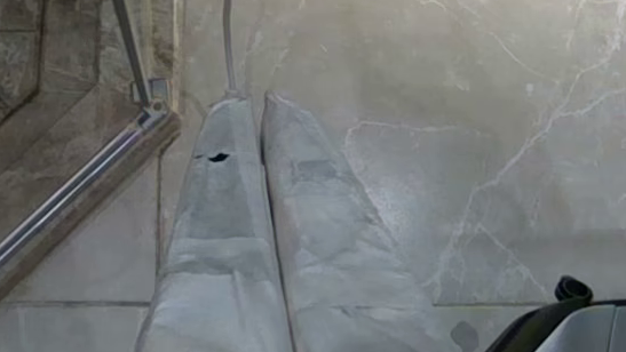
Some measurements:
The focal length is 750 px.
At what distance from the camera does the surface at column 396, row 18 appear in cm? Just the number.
68.2
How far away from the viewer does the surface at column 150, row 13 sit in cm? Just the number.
61.1
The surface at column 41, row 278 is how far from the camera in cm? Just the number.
58.2
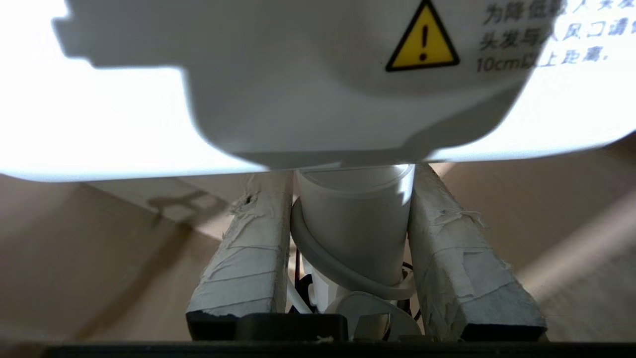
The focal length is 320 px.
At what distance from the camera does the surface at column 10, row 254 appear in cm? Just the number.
20.8
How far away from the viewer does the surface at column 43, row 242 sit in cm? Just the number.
22.3
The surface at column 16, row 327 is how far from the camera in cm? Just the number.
19.4
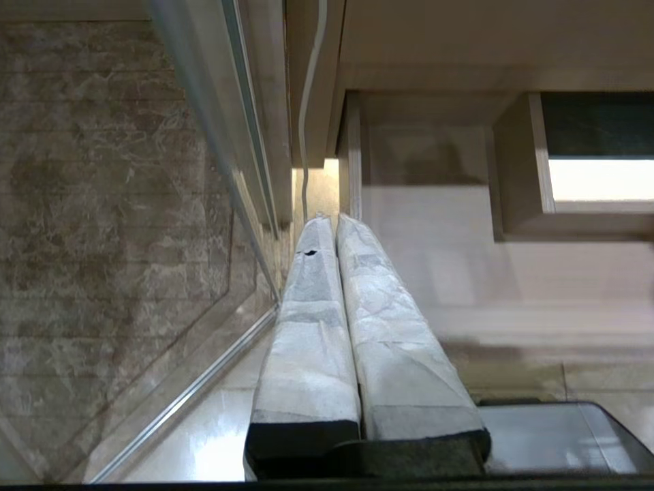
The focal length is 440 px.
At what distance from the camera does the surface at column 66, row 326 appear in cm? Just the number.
76.4
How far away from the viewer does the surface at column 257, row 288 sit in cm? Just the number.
81.8
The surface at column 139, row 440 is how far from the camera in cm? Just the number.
72.2
